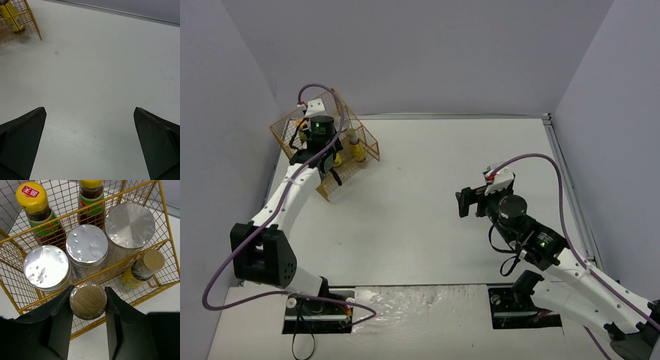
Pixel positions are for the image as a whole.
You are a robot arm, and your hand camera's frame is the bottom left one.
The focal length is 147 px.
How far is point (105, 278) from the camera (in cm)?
34.8
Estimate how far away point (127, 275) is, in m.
0.26
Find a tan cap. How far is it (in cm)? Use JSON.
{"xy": [153, 259], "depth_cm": 18.9}
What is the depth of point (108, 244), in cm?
20.7
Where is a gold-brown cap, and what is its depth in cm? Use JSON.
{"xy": [87, 301], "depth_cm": 11.2}
